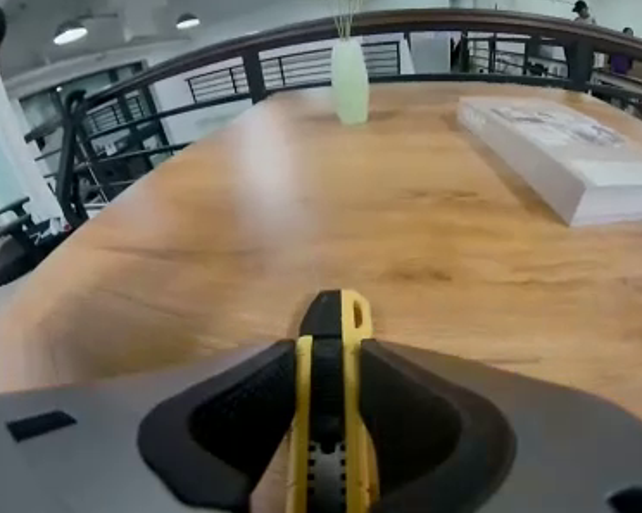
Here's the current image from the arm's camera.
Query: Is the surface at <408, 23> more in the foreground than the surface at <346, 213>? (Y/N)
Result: N
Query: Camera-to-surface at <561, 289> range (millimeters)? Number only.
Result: 130
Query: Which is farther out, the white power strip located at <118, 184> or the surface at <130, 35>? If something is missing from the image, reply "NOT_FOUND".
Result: NOT_FOUND
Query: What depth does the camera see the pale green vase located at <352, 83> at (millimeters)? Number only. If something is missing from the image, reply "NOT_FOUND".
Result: 330
